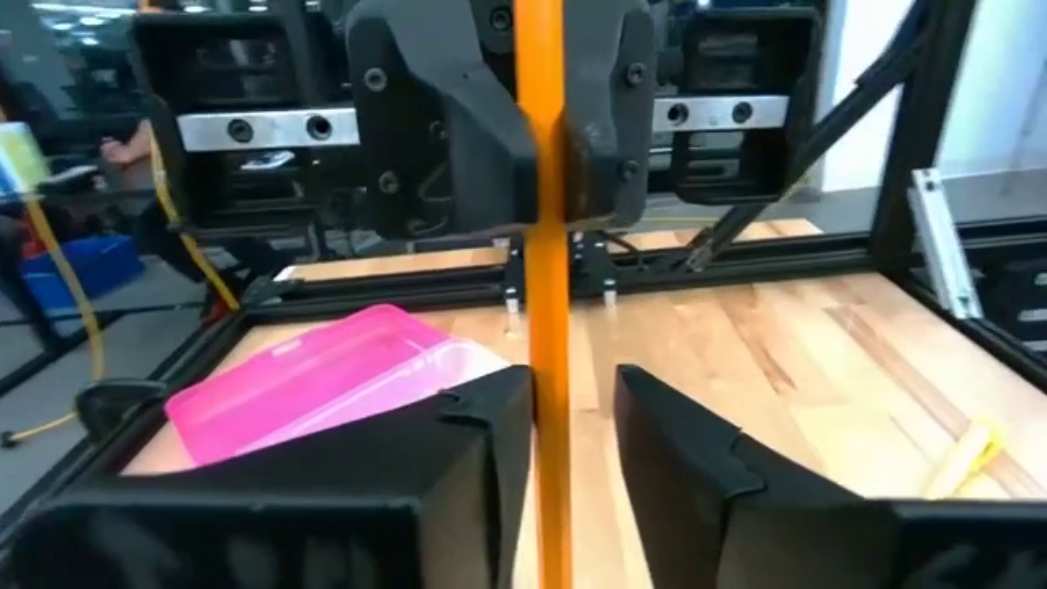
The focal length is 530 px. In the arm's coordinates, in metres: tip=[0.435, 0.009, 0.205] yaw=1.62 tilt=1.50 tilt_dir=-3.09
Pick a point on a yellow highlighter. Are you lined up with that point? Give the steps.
Yellow highlighter: at (979, 444)
Spot straight below the gripper: (577, 392)
Offset right in the image ≈ 0.266 m
Offset up in the image ≈ 0.181 m (as if seen from straight overhead; perspective puts the point's pixel below the landing spot)
Image right, in the arm's axes = (cos(yaw), sin(yaw)) = (cos(1.62), sin(1.62)) = (-0.049, 0.999)
Image up, in the arm's axes = (-sin(yaw), cos(yaw)) = (-0.999, -0.049)
Move = offset right · image right + offset up · image up = 0.266 · (-0.049, 0.999) + 0.181 · (-0.999, -0.049) = (-0.194, 0.257) m
Goal = tip + move = (0.435, 0.009) + (-0.194, 0.257) = (0.241, 0.266) m
Distance to move = √((-0.194)² + 0.257²) = 0.322 m
Lined up (within 0.02 m)? 0.322 ≥ 0.02, so no
